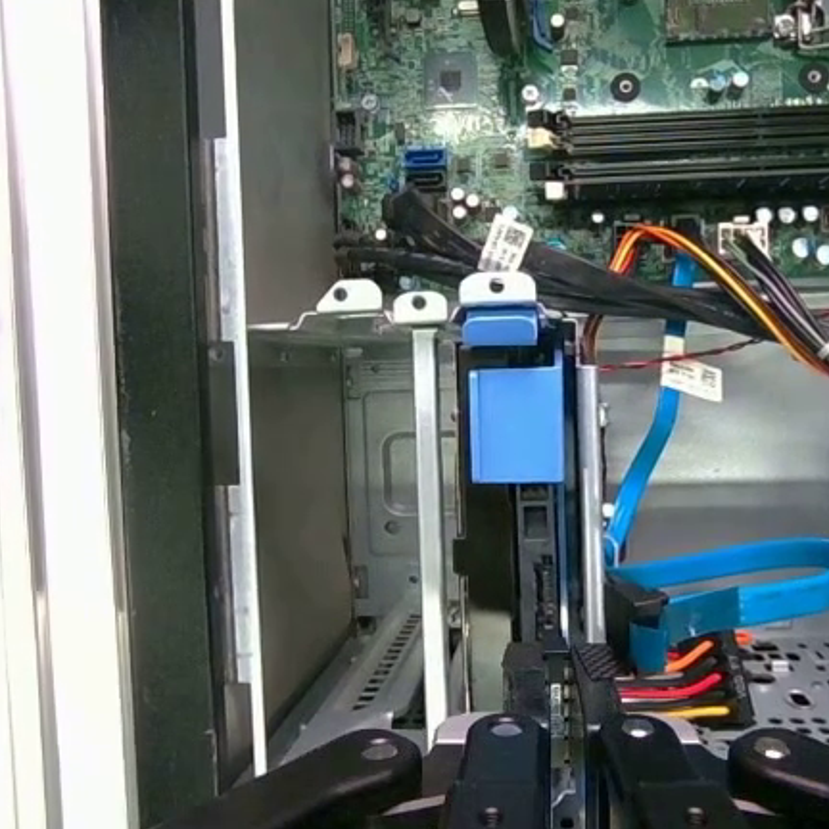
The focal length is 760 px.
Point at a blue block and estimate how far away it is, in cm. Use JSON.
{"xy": [517, 415], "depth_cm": 17.5}
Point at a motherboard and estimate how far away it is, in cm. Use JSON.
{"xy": [588, 77], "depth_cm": 31.2}
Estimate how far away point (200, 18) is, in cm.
16.6
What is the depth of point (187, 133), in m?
0.16
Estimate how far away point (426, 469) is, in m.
0.18
